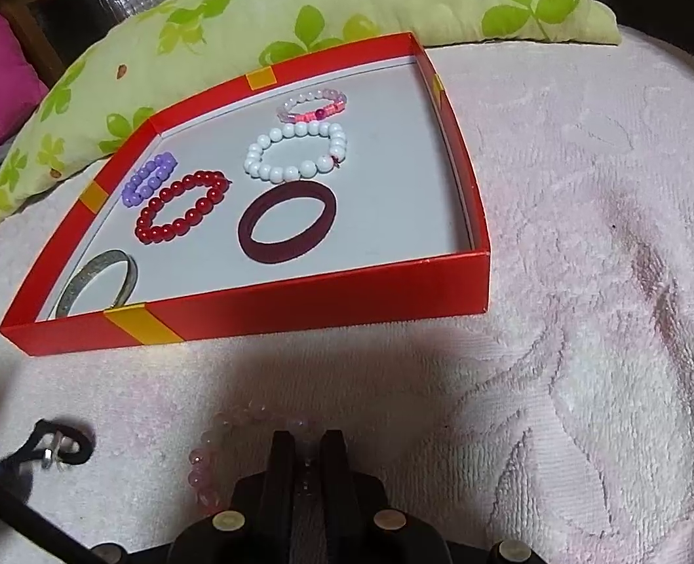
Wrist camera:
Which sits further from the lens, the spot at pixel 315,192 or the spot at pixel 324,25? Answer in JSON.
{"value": "spot at pixel 324,25"}
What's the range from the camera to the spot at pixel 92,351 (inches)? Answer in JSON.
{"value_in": 7.2}
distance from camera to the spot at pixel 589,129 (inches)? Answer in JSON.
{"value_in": 8.1}
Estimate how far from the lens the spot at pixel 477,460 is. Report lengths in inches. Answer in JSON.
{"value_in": 4.1}
